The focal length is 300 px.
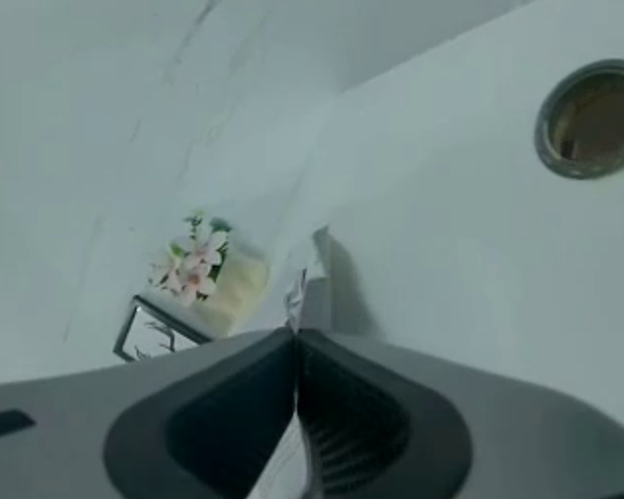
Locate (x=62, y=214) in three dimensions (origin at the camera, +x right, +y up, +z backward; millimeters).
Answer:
(-479, 44, -470)

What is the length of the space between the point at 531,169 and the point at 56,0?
76.8cm

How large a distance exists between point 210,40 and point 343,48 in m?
0.26

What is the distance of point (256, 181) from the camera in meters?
0.54

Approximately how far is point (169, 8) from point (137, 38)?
0.08 metres

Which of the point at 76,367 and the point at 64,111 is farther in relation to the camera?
the point at 76,367

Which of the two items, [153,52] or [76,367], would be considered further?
[76,367]

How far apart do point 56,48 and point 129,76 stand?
0.562 ft

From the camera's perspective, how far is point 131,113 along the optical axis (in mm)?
446

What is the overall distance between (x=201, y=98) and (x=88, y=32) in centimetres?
26.5

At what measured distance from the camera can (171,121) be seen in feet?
1.53

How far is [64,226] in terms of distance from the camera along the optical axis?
0.48 m

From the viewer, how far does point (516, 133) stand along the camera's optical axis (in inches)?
6.46

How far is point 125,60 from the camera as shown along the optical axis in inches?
16.14

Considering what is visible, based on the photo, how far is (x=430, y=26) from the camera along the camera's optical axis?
513 mm

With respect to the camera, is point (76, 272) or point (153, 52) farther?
point (76, 272)

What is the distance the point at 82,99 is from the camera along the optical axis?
0.41m

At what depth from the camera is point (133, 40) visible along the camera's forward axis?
0.40 m

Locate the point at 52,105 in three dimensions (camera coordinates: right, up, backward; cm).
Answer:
(-48.8, 24.3, -40.0)

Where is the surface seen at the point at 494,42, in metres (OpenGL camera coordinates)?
(0.168, 0.175, -0.203)

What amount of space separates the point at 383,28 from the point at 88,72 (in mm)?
593
